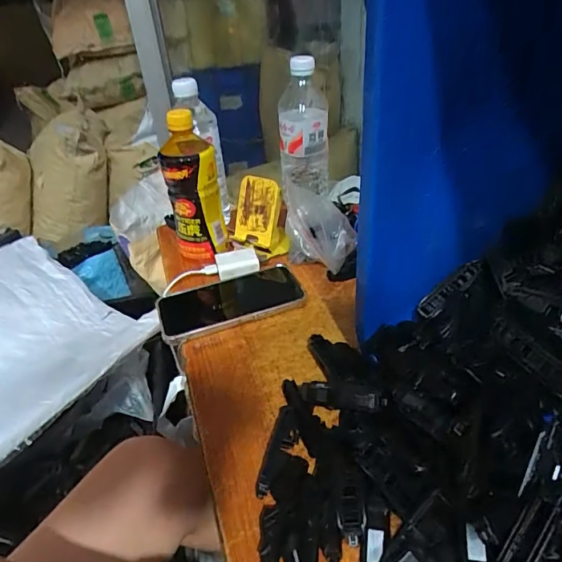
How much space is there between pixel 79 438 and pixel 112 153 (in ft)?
2.949

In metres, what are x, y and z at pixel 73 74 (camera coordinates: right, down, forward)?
(-0.805, -0.801, 1.720)

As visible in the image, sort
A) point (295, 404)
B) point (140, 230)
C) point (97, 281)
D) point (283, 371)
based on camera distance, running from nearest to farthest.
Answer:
point (295, 404), point (283, 371), point (140, 230), point (97, 281)

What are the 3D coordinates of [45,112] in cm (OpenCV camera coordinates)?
(-108.3, -77.9, 204.5)

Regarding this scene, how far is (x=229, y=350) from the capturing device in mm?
467

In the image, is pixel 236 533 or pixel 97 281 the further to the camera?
pixel 97 281

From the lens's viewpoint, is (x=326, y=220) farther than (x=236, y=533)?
Yes

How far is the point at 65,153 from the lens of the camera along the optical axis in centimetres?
125.0

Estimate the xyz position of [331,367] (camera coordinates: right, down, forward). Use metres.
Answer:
(0.048, 0.082, 0.420)

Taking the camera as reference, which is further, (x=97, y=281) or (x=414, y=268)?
(x=97, y=281)

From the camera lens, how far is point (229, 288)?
24.97 inches

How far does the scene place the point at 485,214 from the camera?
44.2cm

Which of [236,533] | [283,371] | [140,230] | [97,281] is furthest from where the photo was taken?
[97,281]

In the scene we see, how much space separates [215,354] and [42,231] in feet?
3.829

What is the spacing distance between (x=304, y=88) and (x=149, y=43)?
0.721m

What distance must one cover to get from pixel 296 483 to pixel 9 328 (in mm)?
715

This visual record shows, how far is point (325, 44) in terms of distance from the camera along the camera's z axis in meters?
1.645

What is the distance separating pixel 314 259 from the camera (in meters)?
0.569

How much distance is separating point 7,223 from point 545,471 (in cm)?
142.2

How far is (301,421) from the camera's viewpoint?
1.237 ft

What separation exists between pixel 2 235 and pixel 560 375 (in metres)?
1.366

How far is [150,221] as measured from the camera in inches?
37.33

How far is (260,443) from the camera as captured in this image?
0.372 metres
